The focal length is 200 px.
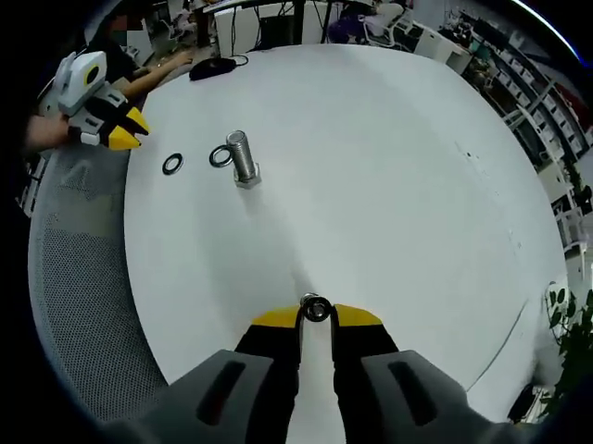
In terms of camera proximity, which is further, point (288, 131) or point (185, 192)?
point (288, 131)

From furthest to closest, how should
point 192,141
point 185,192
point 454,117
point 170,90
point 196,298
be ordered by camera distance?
point 454,117 → point 170,90 → point 192,141 → point 185,192 → point 196,298

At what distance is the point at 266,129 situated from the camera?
246 mm

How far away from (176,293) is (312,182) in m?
0.199

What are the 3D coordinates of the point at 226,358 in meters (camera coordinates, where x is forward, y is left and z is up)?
(0.052, 0.030, -0.049)

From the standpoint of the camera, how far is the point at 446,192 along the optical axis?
23.8 centimetres

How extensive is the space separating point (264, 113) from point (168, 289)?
27.0cm

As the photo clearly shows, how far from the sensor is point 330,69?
328mm

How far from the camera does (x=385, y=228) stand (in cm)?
20.9

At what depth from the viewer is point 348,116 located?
27.0cm

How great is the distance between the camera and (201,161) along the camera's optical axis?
0.723ft

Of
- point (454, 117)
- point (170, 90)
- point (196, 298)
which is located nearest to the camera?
point (196, 298)

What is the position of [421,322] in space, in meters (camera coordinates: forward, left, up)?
(0.173, -0.126, -0.115)

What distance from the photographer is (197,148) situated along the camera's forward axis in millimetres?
228

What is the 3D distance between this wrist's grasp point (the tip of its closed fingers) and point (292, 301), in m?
0.059

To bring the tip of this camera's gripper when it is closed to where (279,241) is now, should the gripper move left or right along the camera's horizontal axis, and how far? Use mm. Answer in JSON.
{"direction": "left", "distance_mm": 42}

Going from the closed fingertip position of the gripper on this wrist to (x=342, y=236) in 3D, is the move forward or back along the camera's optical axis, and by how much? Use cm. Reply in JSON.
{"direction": "forward", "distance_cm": 7.4}

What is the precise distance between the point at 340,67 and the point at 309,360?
1.702ft

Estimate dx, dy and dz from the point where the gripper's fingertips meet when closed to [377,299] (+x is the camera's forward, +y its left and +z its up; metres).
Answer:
(0.053, -0.058, -0.025)

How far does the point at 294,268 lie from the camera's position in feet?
0.610

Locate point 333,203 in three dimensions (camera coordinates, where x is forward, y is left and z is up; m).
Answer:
(0.213, -0.026, 0.019)

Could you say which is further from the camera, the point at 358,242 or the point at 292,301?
the point at 358,242

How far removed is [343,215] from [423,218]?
0.356 ft

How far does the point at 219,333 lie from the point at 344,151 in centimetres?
25.9

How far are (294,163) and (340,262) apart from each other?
0.127m

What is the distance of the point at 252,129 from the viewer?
244 mm

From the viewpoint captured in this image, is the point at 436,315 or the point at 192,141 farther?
the point at 192,141
